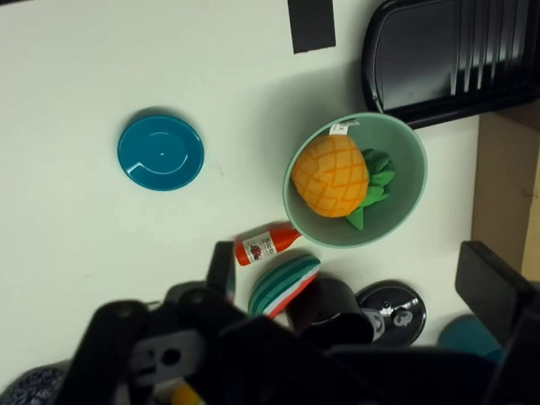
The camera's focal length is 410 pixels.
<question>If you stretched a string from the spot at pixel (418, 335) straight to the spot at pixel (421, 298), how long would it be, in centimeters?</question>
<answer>6.6</answer>
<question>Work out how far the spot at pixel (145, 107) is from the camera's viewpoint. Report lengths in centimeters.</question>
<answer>47.0</answer>
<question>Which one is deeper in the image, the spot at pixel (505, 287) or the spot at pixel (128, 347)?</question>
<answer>spot at pixel (505, 287)</answer>
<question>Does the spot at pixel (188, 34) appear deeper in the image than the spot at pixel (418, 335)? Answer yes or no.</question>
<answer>No</answer>
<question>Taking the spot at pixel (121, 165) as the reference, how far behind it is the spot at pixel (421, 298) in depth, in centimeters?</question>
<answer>16.1</answer>
